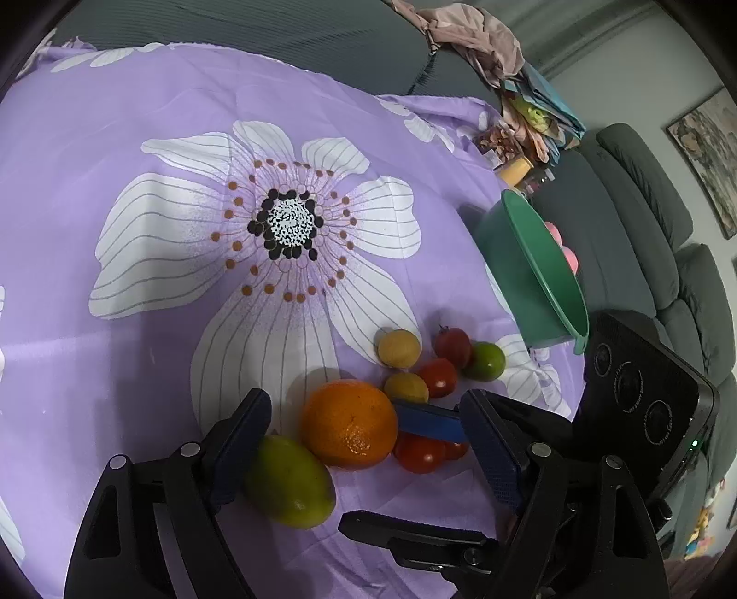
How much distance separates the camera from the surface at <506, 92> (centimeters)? 53.4
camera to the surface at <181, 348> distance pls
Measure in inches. 3.9
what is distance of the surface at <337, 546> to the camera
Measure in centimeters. 10.6
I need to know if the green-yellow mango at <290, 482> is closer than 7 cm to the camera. No.
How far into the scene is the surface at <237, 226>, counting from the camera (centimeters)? 14.0
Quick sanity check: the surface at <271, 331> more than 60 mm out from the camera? Yes.
